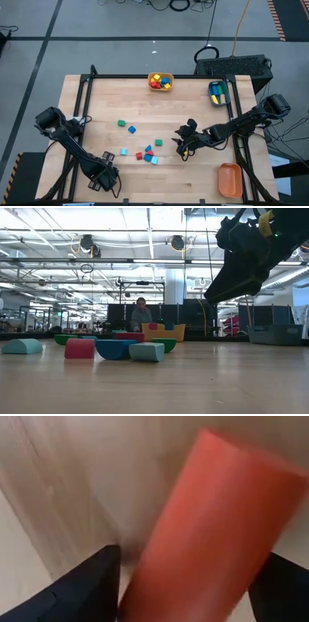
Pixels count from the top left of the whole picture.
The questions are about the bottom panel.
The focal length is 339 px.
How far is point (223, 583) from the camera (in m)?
0.080
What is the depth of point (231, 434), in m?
0.092
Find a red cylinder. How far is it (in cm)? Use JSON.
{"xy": [211, 546], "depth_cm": 7.7}
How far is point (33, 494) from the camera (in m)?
0.099
